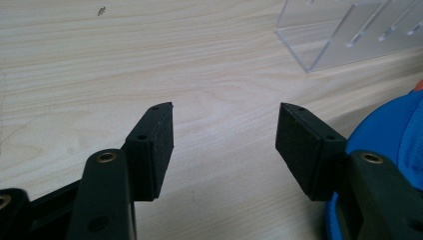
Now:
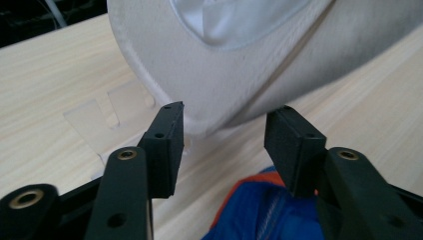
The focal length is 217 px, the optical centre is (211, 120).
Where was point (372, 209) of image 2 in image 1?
on the gripper
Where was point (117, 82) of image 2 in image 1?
out of view
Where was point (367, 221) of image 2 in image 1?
on the gripper
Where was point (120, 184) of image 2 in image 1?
on the gripper
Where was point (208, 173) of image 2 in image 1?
[373, 72]
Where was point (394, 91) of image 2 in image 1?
out of view
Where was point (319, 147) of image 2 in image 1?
on the gripper
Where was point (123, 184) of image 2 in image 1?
on the gripper
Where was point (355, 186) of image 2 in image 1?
on the gripper
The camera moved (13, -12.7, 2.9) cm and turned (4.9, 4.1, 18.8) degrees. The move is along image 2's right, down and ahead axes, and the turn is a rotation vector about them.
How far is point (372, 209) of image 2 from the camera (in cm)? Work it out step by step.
Match in image 1: it moves with the camera, so can't triangulate
Depth ≈ 5.2 cm
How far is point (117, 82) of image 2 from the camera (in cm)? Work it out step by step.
Match in image 1: out of view, so can't triangulate
Depth ≈ 28.2 cm
